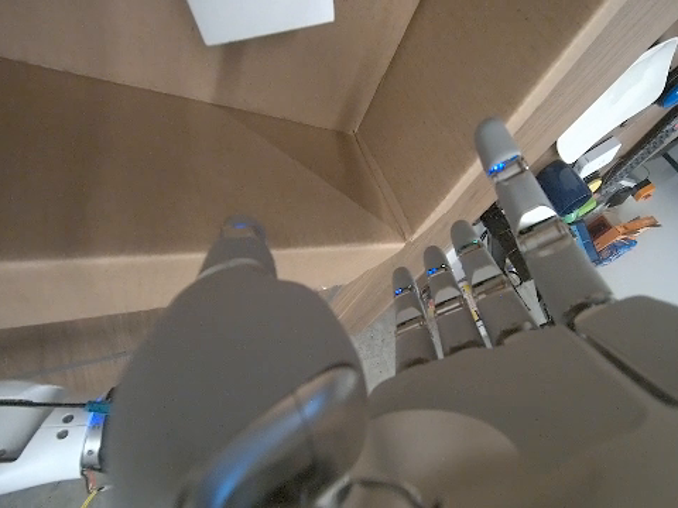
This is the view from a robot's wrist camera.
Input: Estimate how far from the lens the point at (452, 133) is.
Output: approximately 236 mm
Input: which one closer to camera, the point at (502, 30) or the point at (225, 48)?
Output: the point at (502, 30)
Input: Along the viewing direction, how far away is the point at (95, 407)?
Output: approximately 330 mm
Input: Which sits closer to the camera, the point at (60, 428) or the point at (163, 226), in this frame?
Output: the point at (163, 226)
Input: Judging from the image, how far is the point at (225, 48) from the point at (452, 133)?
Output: approximately 174 mm
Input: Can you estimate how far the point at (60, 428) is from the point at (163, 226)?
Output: approximately 255 mm
